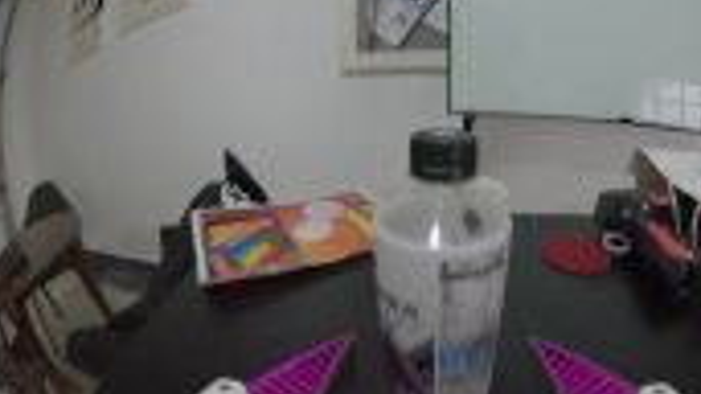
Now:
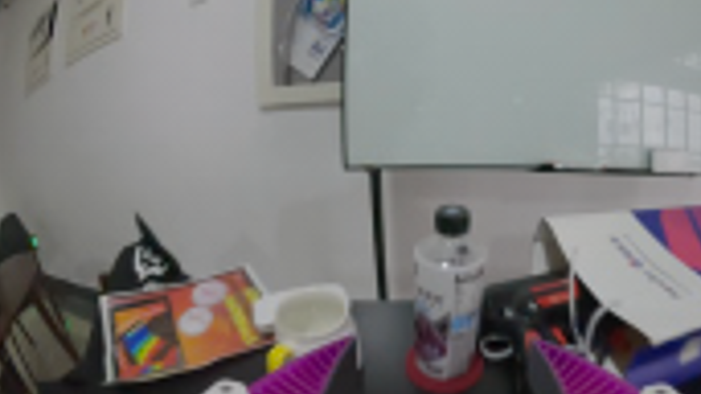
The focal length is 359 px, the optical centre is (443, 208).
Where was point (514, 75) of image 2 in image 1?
[597, 40]
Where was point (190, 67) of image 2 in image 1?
[268, 34]
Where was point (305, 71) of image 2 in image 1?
[389, 39]
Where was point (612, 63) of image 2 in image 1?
[675, 37]
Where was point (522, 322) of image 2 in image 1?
[639, 218]
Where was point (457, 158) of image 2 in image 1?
[550, 108]
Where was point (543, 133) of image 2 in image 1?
[622, 92]
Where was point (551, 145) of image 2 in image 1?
[629, 103]
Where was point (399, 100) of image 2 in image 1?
[500, 54]
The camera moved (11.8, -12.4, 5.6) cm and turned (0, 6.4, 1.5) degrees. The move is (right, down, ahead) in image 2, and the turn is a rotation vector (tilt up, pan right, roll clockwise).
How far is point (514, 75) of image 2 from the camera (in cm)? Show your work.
Same point in image 1: (597, 40)
Lens distortion: too large to triangulate
Depth by eye: about 67.7 cm
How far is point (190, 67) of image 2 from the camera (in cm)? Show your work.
Same point in image 1: (268, 34)
Lens distortion: too large to triangulate
Depth by eye: about 95.5 cm
